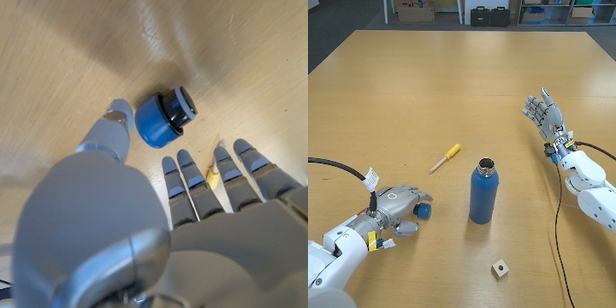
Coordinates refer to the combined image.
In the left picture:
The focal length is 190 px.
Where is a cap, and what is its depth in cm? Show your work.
Pixel: (164, 115)
Endpoints: (138, 133), (191, 99)
Size in the image = sqrt((191 - 138)**2 + (133 - 99)**2) = 63 px
True size ~ 5.6 cm
Distance = focal length * true size / size in the image = 190 * 5.6 / 63 = 16.9 cm
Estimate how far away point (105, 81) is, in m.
0.16
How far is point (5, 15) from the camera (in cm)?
10.9
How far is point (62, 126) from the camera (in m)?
0.18
